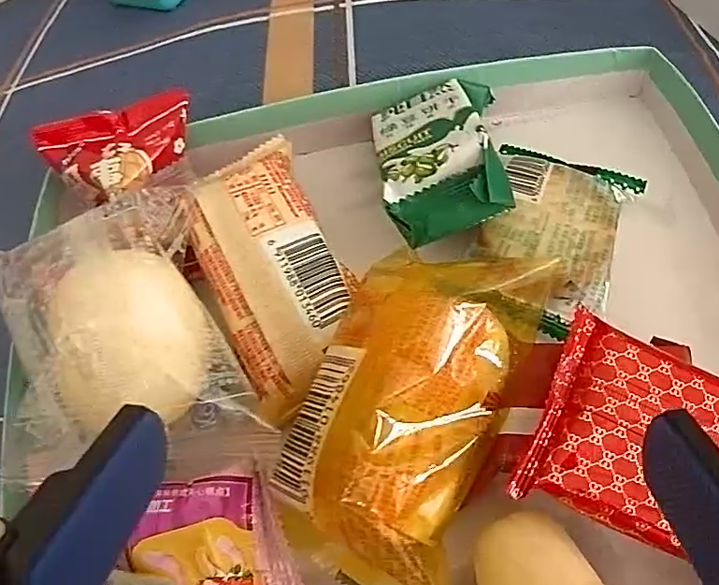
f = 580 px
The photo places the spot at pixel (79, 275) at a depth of 6.3 inches.
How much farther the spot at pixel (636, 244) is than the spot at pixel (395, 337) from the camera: 2.4 inches.
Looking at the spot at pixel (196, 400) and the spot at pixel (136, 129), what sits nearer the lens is the spot at pixel (196, 400).
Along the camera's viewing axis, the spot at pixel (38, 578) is 2.5 inches out.
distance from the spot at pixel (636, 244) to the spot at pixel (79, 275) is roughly 7.9 inches
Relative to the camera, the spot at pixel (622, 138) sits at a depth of 9.2 inches.
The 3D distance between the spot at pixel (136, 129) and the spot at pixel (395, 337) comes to 5.8 inches.
